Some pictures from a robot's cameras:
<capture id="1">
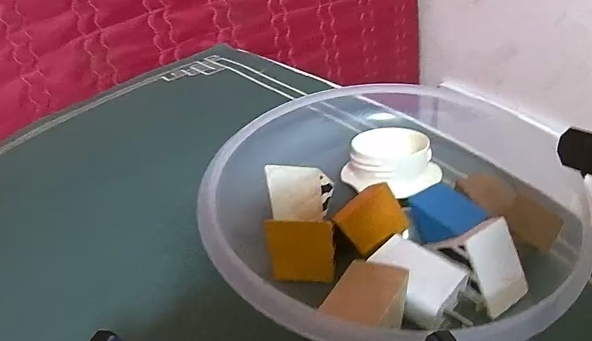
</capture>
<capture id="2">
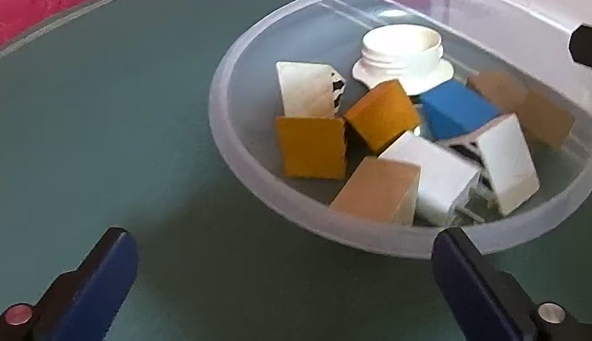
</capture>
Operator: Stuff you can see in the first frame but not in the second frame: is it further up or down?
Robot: up
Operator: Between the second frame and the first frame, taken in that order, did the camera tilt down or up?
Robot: up
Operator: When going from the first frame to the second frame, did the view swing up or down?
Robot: down
